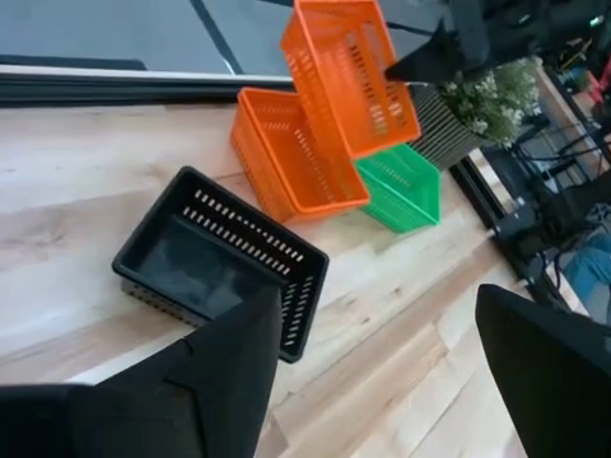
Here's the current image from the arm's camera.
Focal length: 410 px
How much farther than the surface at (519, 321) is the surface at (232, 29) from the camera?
about 205.9 centimetres
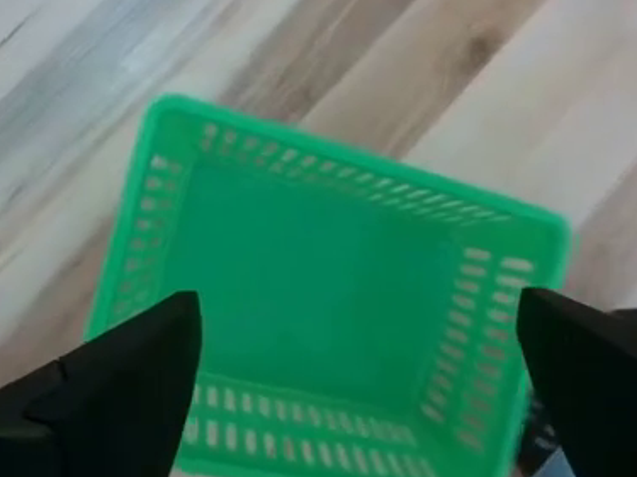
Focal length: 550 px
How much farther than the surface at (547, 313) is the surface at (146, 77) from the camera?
about 11.9 centimetres
